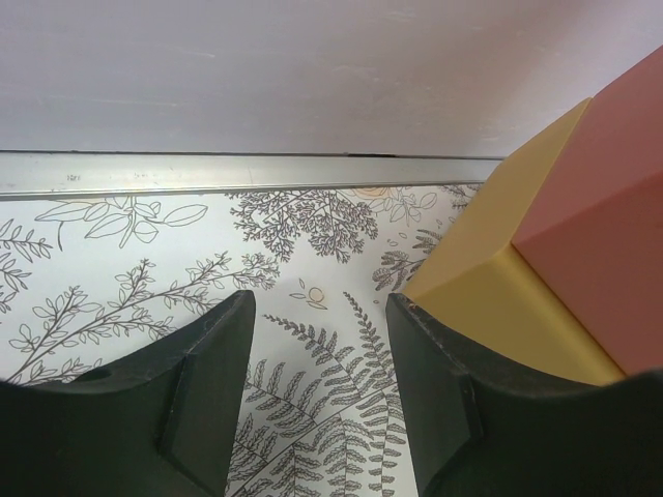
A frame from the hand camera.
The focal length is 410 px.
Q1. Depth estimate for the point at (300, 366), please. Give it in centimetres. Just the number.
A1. 17.2

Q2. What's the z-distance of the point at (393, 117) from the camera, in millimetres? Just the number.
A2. 247

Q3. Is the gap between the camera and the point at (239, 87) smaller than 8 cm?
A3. No

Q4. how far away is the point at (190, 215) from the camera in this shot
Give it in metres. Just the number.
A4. 0.177

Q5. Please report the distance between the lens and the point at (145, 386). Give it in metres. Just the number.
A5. 0.064

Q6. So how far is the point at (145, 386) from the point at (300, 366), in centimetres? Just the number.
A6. 11.3

